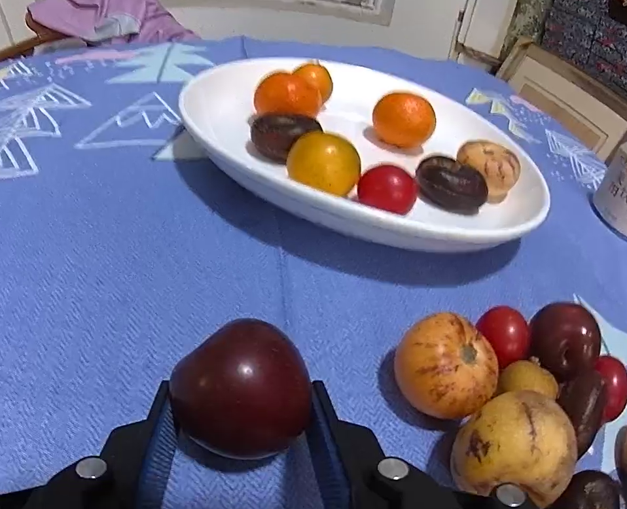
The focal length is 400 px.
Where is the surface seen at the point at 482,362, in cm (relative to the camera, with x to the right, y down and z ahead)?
(6.2, 3.7, 13.3)

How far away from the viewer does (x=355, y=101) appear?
34.2 cm

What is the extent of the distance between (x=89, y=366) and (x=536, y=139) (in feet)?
1.727

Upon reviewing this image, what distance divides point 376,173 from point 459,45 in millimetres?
1497

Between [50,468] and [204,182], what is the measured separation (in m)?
0.170

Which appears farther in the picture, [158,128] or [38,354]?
[158,128]

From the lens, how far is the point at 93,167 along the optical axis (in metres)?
0.218

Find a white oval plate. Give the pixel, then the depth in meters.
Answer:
(221, 105), 0.266 meters

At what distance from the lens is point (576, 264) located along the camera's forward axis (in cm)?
25.6

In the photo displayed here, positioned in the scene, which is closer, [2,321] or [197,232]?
[2,321]

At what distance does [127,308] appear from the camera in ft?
0.491

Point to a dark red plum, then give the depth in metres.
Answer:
(241, 386), 0.092 metres

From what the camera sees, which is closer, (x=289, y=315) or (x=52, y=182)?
(x=289, y=315)

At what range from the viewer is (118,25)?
769 mm

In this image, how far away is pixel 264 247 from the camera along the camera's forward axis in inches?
7.54

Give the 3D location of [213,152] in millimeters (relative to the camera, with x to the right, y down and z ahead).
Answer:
(-46, -49, 183)

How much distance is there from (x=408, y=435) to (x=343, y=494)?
7.0 cm

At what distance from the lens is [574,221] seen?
31.1 centimetres

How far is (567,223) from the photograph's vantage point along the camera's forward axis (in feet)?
0.987
